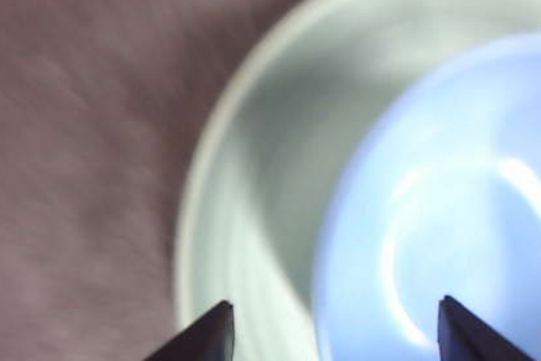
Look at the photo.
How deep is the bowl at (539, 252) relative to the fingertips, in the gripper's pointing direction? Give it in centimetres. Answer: 9.8 cm
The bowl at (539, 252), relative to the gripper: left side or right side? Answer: Right
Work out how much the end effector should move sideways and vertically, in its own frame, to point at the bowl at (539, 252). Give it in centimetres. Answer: Right 7.6 cm; down 3.7 cm
